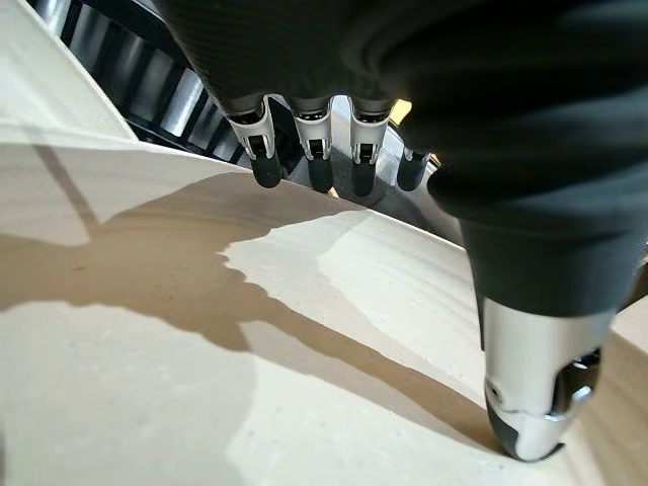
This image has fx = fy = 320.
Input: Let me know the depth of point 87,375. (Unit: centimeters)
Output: approx. 6.9cm
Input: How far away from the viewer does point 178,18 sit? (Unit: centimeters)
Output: approx. 6.9cm
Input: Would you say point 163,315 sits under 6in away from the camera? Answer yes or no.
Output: yes
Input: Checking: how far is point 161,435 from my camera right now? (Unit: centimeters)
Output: approx. 6.7cm
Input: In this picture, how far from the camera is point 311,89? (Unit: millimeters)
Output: approx. 84mm
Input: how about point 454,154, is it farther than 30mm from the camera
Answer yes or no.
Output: yes
